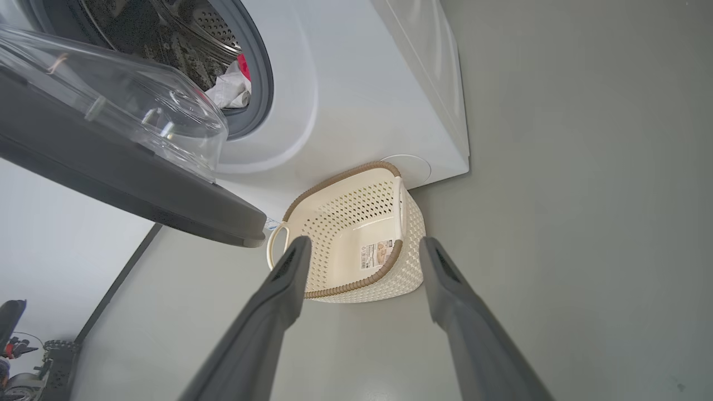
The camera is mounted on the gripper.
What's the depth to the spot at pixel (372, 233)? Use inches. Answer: 25.3 in.
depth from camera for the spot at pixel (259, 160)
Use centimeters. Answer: 58.3 cm.
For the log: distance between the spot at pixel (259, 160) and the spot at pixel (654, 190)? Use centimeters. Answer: 66.8 cm.
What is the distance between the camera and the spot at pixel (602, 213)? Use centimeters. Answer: 38.7 cm.
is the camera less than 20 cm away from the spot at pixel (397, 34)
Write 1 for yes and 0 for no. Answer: 0
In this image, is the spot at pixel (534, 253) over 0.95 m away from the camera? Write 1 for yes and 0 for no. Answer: 0
